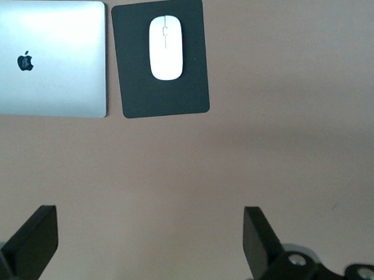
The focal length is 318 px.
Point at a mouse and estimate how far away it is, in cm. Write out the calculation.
Position in the image: (165, 48)
Edges: (165, 15), (165, 80)
Size in the image = 80 − 15 = 65 px
True size ≈ 11.3 cm
Depth = focal length × true size ÷ size in the image = 318 × 11.3 ÷ 65 = 55.3 cm
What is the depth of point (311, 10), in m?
0.55
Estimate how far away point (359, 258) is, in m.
0.64
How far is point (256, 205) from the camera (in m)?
0.63
